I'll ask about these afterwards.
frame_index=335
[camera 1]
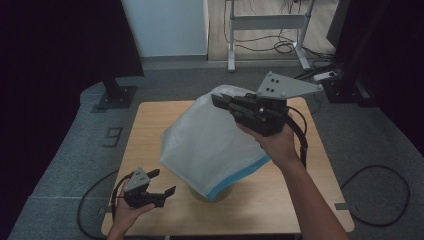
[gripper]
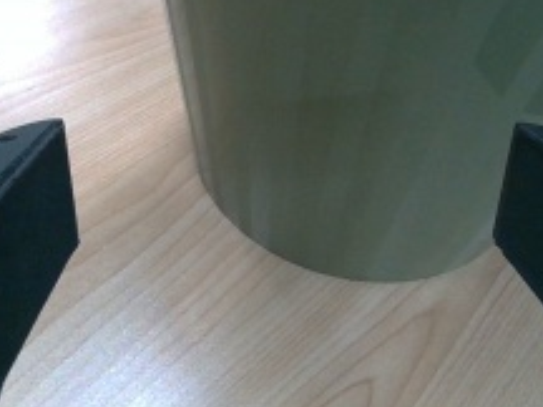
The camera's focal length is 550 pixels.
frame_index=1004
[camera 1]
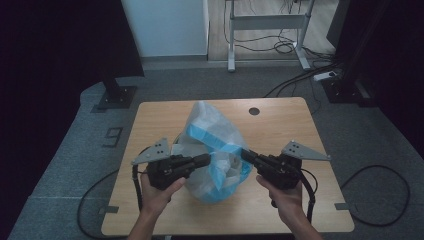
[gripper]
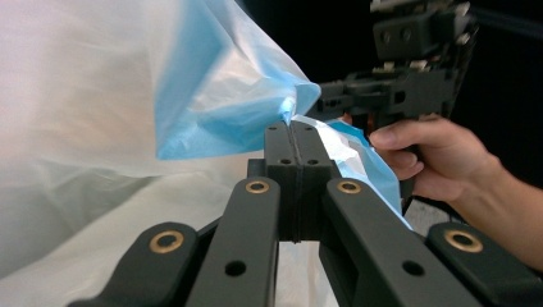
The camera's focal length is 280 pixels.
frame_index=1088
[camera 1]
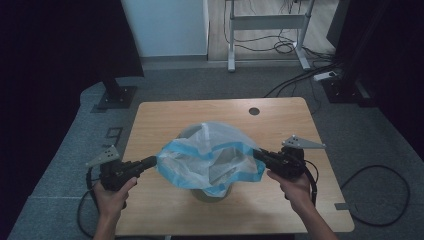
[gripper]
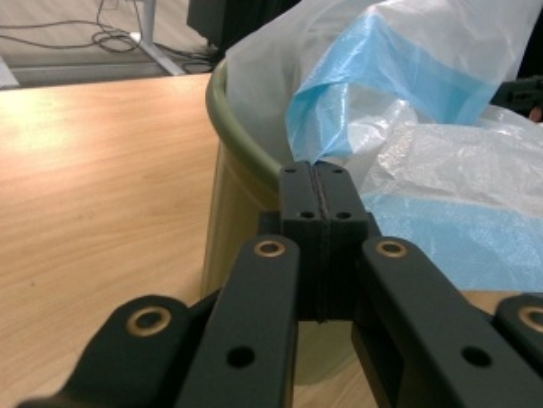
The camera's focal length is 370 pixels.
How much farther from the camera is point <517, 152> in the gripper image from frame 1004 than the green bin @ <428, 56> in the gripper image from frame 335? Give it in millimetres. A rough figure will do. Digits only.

917

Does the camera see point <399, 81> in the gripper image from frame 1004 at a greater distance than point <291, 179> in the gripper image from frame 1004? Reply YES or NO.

YES

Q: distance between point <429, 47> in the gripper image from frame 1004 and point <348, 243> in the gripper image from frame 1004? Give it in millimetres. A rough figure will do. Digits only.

187

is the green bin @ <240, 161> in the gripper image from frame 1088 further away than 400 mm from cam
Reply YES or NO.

NO

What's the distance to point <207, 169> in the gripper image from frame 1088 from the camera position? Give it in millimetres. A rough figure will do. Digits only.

467

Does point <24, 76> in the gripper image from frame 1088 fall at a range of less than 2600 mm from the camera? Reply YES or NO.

YES

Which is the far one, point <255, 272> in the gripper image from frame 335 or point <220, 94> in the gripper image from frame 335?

point <255, 272> in the gripper image from frame 335

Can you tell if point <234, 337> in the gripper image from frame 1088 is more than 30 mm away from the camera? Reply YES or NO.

YES

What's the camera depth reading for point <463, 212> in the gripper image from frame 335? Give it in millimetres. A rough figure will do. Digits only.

183

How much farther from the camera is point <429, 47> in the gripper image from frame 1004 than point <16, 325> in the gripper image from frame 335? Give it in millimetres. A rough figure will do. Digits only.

113

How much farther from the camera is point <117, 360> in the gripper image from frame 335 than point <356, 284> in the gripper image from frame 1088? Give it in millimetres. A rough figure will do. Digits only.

118

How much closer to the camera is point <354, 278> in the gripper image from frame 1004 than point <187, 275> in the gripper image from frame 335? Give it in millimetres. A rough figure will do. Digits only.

156

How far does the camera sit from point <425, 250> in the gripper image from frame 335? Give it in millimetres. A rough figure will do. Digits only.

204

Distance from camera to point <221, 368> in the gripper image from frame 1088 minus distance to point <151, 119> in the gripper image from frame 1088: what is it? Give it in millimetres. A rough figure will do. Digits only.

-463

